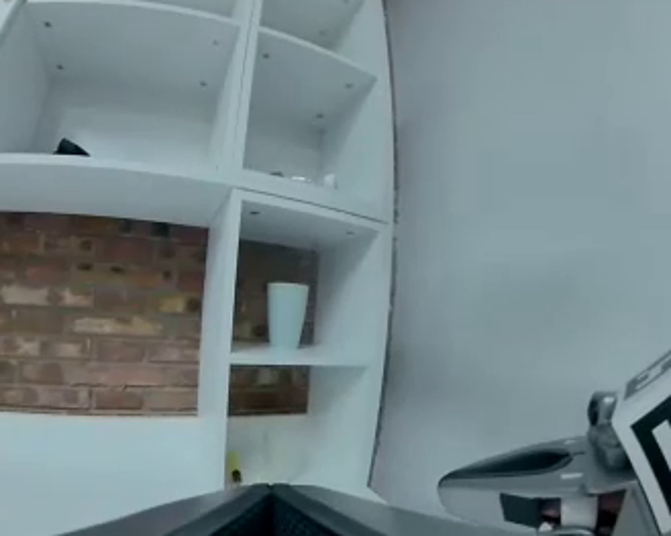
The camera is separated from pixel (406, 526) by 6.5 cm.
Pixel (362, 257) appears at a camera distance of 61.0 cm.
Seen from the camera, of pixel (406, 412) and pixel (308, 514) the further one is pixel (406, 412).
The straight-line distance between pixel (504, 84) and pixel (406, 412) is 94.2 cm.
